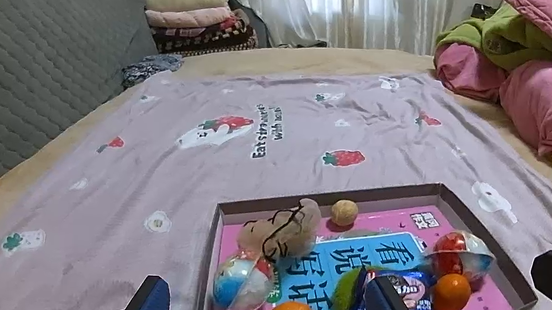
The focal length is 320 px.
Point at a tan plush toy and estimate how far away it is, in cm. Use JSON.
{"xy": [288, 234], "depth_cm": 29.4}
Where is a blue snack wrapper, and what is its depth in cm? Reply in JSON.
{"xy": [412, 285], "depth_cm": 23.3}
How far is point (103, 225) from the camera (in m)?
0.391
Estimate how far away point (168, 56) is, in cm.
146.7
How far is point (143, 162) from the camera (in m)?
0.537
